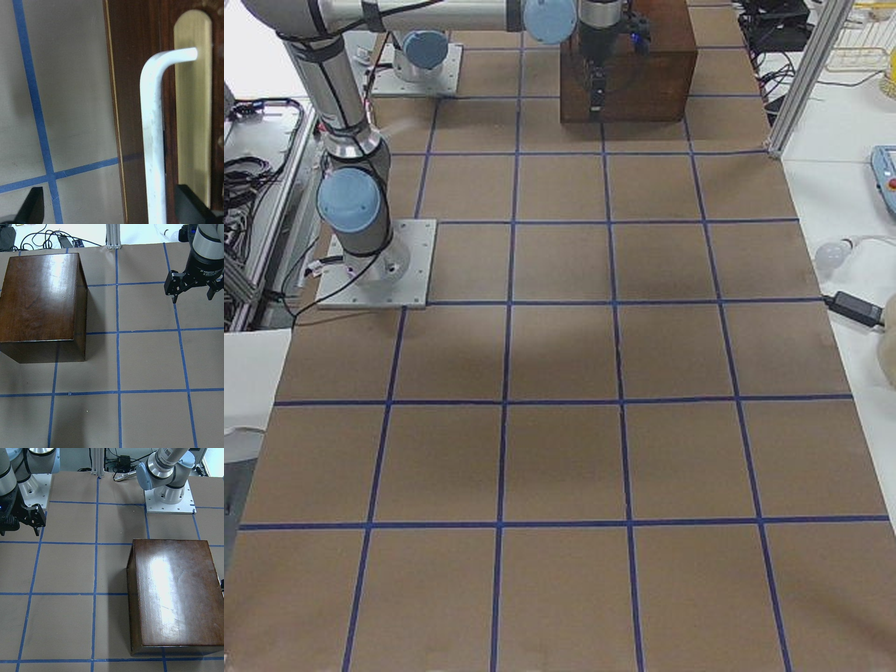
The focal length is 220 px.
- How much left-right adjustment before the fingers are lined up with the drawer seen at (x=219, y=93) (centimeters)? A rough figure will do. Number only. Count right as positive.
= 6
